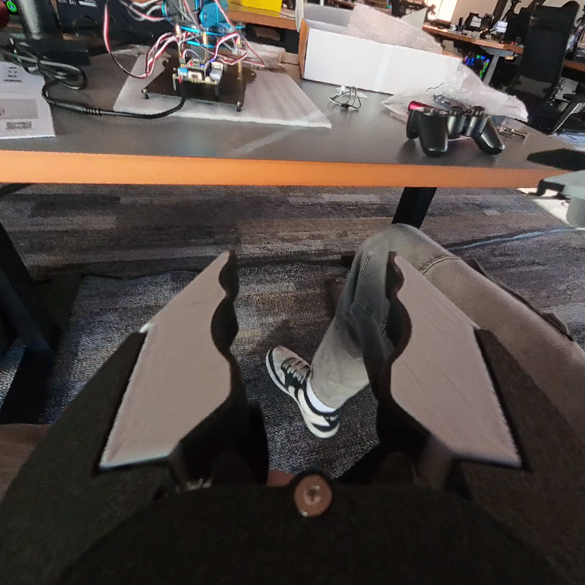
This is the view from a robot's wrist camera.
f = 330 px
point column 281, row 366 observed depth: 912 mm.
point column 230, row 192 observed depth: 1711 mm.
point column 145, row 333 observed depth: 93 mm.
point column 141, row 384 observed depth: 78 mm.
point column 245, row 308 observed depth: 1157 mm.
